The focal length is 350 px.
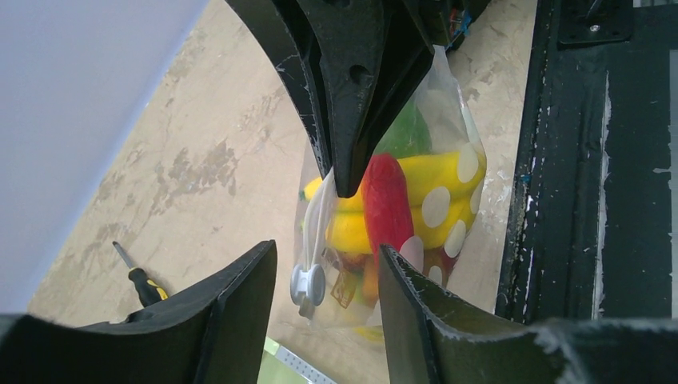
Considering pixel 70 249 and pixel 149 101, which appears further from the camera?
pixel 149 101

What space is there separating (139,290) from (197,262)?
82mm

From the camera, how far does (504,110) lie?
408 millimetres

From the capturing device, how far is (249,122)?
22.28 inches

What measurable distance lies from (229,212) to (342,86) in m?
0.417

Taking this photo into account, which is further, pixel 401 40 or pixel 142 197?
pixel 142 197

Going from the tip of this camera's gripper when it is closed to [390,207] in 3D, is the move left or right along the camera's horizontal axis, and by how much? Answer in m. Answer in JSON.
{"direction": "right", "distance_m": 0.035}

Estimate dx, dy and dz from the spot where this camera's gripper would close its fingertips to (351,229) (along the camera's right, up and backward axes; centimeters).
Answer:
(1.2, 0.5, -4.5)

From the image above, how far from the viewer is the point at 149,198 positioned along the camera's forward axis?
57.8 centimetres

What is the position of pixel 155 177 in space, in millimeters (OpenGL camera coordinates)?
(-327, 29, -597)

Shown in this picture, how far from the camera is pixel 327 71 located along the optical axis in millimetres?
114

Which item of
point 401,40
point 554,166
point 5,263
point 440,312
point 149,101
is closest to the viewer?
point 440,312

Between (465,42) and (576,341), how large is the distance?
515 millimetres

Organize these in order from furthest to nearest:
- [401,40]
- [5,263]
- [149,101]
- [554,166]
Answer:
[149,101] → [5,263] → [554,166] → [401,40]

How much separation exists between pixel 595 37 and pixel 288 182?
0.409m

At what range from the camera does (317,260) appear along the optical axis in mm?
137

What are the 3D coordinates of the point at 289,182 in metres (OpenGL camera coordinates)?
(-0.075, 0.016, -0.480)

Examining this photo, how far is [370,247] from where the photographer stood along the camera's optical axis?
20.2 cm

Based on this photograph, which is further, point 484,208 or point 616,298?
point 484,208

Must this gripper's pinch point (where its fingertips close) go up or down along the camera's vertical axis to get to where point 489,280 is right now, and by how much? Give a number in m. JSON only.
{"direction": "down", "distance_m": 0.060}

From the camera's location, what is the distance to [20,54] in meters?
0.547

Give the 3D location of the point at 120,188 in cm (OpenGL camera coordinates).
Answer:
(-40.5, 0.9, -62.2)

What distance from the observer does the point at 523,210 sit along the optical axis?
350mm

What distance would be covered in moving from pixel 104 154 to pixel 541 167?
74.8cm

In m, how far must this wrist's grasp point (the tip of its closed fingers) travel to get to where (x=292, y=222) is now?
0.306

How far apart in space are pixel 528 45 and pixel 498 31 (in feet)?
0.157

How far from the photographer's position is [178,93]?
68.9 centimetres
